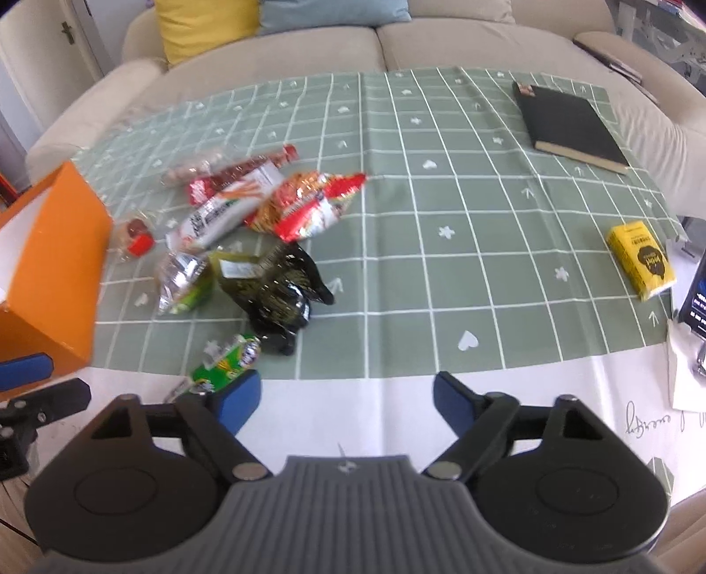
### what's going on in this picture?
a robot gripper is over a table with a green checked cloth, with some snack packets, a black book and a yellow pack on it, and a beige sofa behind.

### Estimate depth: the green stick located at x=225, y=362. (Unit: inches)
The green stick located at x=225, y=362 sits about 8.2 in away.

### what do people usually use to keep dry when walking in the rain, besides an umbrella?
a raincoat

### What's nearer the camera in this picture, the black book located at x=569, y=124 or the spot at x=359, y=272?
The spot at x=359, y=272 is closest.

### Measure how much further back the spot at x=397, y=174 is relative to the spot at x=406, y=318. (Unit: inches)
It's 3.2 in farther away.

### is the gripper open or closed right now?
it's open.

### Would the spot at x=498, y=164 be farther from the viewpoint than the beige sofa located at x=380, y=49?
No.

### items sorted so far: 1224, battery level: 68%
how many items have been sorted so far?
1224 items have been sorted so far.

